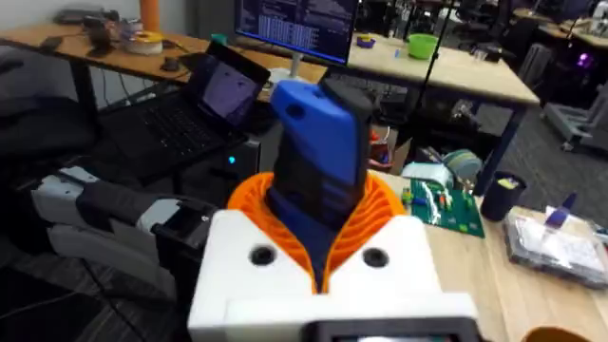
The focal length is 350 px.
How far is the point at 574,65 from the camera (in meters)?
5.043

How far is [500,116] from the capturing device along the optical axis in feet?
13.862

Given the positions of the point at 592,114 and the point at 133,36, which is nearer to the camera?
the point at 133,36

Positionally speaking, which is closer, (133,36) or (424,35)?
(133,36)

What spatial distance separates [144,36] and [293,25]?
2.689 ft

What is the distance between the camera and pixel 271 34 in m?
1.656

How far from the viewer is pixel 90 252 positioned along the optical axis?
0.470m

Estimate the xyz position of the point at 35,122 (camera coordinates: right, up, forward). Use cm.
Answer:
(-114.6, 18.6, 146.1)

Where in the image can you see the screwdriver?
[318,142]

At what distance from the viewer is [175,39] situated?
201.8cm

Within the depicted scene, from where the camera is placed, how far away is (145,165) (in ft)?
2.772

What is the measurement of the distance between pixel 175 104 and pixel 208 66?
158 millimetres

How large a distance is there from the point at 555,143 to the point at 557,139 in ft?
0.589

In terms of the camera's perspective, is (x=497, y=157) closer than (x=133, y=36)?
No

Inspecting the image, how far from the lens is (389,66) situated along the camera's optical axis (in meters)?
2.482

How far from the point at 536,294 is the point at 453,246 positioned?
0.598 feet

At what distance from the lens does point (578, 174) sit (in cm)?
346.3

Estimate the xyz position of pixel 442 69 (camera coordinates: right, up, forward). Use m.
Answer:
(1.002, 0.721, 2.596)
